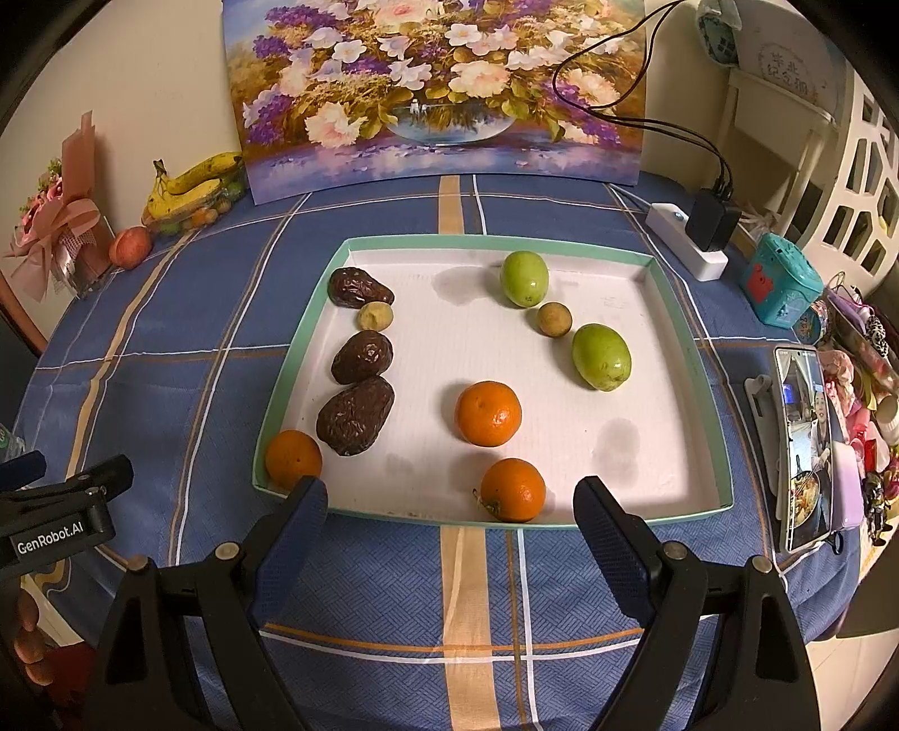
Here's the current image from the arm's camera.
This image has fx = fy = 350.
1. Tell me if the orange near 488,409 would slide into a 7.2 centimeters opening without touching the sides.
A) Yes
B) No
A
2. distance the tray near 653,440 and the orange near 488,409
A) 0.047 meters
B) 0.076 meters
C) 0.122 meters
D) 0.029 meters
C
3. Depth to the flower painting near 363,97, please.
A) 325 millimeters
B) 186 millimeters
A
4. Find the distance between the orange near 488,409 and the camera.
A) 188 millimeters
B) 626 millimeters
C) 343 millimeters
A
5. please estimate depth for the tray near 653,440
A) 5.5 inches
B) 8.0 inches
B
